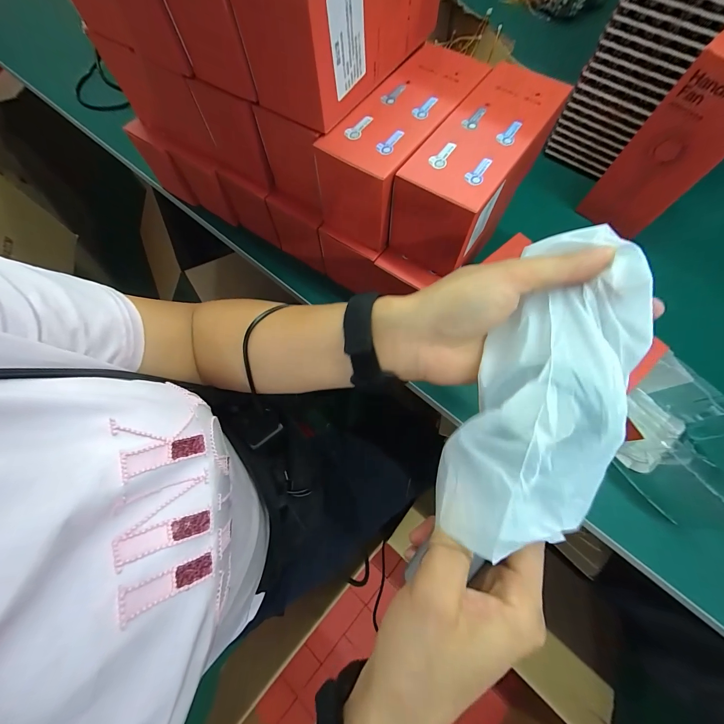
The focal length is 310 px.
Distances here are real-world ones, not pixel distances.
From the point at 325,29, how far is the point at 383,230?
14.4 centimetres

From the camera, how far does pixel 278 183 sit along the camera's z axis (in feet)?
1.149

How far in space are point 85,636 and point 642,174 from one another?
60.7cm

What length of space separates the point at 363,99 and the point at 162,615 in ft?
1.312

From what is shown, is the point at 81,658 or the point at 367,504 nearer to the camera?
the point at 81,658

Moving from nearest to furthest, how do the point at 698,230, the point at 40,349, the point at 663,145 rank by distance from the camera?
1. the point at 40,349
2. the point at 663,145
3. the point at 698,230

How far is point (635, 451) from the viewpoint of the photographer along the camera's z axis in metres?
0.300

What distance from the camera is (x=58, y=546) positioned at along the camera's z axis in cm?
14.7

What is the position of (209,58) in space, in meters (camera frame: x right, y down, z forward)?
(-0.143, -0.286, 0.292)

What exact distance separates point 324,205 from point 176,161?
0.222 m

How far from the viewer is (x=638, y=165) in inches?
14.05

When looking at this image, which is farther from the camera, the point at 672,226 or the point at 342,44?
the point at 672,226

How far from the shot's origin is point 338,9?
0.213m

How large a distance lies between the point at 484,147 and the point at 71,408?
34.1cm

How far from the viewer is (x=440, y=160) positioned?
25.3cm

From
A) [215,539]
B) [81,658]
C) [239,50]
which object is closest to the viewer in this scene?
[81,658]

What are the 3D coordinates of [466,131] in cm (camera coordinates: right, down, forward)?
(9.0, -19.8, 26.7)

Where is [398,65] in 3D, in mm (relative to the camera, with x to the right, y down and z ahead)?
(34, -278, 291)

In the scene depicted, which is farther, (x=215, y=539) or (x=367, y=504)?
(x=367, y=504)

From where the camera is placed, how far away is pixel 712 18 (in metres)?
0.309

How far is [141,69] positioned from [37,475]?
15.79 inches

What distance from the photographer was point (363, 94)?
0.272m

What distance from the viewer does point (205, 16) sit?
0.252 meters
